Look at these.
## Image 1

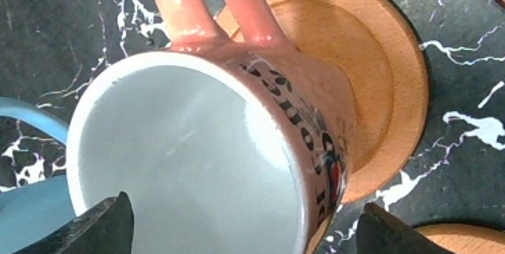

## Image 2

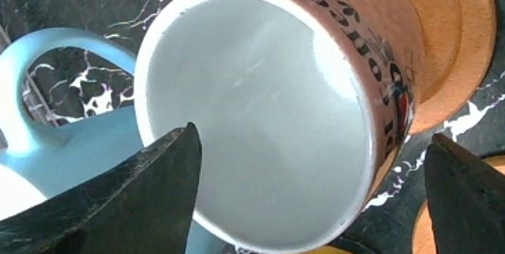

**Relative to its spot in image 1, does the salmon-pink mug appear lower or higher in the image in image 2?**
Higher.

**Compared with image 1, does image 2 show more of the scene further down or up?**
Down.

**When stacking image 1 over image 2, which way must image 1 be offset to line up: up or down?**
Up.

